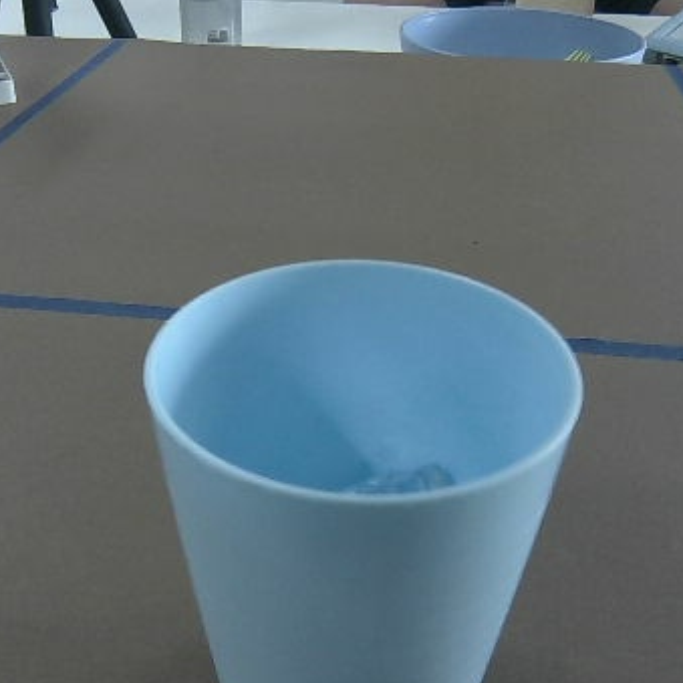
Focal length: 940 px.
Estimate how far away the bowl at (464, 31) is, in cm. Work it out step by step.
Physical span: about 19.7 cm
Edge pixels: (401, 26), (643, 38)
Span in the image = sqrt((643 - 401)^2 + (38 - 26)^2) = 242 px
Depth = focal length * physical span / span in the image = 940 * 19.7 / 242 = 76.5 cm
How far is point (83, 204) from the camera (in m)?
0.443
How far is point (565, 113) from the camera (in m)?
0.567
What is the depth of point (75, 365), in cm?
32.4
